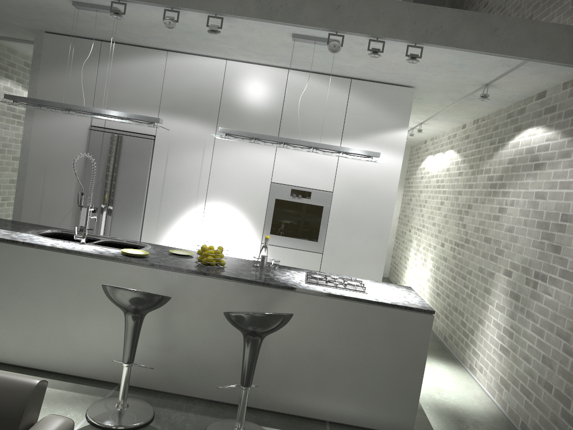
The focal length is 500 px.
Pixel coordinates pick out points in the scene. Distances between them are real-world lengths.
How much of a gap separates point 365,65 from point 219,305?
109 inches

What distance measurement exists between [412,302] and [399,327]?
258 mm

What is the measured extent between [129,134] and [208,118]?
35.6 inches

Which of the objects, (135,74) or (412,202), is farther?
(412,202)

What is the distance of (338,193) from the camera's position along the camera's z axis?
553 cm

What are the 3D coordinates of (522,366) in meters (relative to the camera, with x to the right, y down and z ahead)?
(2.04, 1.31, 4.29)

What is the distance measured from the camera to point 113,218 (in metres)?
5.63

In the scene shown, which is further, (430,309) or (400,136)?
(400,136)

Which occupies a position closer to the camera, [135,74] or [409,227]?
[135,74]

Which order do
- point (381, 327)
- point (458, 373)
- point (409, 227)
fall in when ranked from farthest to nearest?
point (409, 227), point (458, 373), point (381, 327)

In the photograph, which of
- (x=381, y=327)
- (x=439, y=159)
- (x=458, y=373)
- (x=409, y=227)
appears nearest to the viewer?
(x=381, y=327)

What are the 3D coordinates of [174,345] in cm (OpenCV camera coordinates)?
(-85, 99, 376)

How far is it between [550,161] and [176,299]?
341 centimetres

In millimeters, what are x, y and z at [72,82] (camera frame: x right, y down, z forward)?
(-2420, -1503, 5611)

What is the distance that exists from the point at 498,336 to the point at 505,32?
111 inches

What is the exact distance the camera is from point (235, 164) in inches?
219

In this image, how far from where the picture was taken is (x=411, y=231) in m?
9.65

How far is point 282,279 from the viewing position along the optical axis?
3.91 m

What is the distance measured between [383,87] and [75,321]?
3.85 meters

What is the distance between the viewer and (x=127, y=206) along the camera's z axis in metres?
5.62

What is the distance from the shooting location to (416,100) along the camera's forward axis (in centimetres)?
614

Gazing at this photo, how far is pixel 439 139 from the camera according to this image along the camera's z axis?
8.56 metres

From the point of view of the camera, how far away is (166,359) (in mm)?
3773
